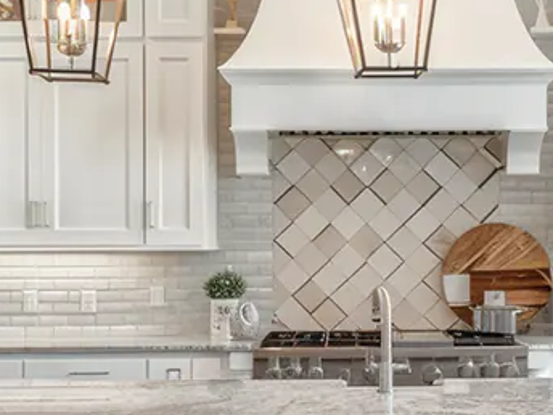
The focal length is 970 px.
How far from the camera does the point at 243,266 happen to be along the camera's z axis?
17.0 feet

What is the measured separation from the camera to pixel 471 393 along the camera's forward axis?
2769 millimetres

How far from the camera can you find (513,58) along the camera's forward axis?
4.35 m

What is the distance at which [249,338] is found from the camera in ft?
15.8

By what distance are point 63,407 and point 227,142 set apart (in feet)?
8.83

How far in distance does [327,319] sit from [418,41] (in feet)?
7.49

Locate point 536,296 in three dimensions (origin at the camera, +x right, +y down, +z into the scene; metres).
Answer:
(1.37, 0.47, 4.96)

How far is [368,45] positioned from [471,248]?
1.55 m

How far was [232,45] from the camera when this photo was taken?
5.18 meters

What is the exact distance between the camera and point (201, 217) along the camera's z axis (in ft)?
15.9

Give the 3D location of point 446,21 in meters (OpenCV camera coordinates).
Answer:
(0.79, -0.85, 4.46)

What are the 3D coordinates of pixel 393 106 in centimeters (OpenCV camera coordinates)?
(55, -46, 450)

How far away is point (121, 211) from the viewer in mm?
4866

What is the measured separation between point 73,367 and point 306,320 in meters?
1.25

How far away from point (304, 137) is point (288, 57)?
80 centimetres

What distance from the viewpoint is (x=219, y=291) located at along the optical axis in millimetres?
4861

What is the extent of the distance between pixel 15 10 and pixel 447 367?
9.03 ft

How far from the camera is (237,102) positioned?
456 centimetres
